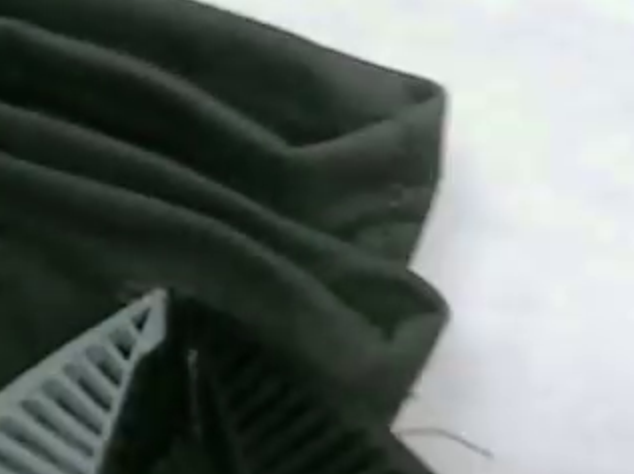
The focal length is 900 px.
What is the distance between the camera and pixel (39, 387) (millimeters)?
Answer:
105 millimeters.
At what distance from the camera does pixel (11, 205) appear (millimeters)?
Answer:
149 millimeters.
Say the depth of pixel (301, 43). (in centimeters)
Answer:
15.0 centimeters.
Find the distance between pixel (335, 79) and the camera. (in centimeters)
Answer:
15.0 centimeters.
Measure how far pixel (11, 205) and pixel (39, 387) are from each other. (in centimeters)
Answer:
5.3 centimeters.
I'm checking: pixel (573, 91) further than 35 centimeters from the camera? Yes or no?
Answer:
No.
